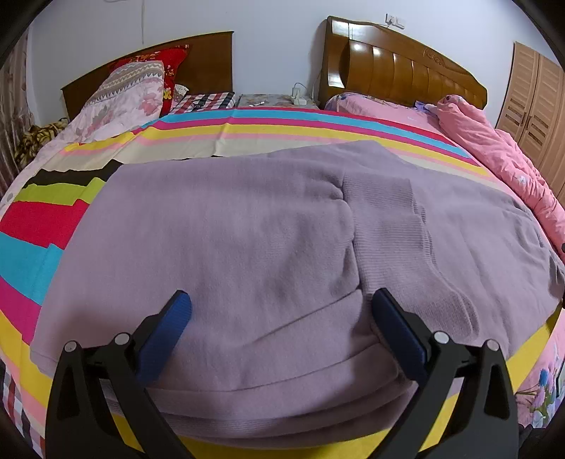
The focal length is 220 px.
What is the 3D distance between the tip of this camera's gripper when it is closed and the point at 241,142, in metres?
0.229

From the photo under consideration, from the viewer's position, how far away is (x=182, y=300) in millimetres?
97

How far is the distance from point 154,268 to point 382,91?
1669 mm

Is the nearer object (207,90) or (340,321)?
(340,321)

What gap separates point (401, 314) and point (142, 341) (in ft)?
0.354

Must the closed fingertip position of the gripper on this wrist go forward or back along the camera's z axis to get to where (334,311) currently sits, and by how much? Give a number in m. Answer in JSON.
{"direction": "back", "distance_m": 0.024}

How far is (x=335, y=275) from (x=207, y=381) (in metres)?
0.088

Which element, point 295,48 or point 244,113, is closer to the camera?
point 244,113

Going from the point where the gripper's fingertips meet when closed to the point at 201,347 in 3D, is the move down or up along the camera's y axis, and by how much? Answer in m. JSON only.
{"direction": "down", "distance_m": 0.021}

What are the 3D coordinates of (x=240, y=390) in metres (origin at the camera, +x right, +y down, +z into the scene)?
(-0.019, 0.074, 0.082)

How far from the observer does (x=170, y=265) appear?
119mm

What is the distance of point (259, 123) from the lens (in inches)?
13.38

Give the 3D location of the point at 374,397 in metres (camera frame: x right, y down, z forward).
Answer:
(0.048, 0.086, 0.083)

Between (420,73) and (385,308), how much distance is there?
73.44 inches

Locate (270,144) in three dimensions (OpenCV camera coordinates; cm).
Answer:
(-1.5, -12.2, 28.1)

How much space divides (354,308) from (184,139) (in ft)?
1.058

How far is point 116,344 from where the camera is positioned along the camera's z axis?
5.6 cm

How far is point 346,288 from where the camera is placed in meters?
0.113

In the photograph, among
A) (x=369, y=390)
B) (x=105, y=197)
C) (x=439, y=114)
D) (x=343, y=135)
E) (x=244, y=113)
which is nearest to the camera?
(x=369, y=390)

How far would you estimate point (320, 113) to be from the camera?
41.8cm

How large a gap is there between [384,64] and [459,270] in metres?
1.584

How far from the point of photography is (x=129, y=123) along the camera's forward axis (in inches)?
26.62

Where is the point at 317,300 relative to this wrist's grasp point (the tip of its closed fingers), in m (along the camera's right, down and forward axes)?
(0.019, 0.000, -0.021)

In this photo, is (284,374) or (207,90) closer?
(284,374)

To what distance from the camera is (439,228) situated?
0.186 meters

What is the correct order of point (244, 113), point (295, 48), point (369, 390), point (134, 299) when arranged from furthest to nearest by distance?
point (295, 48), point (244, 113), point (134, 299), point (369, 390)

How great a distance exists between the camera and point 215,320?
102mm
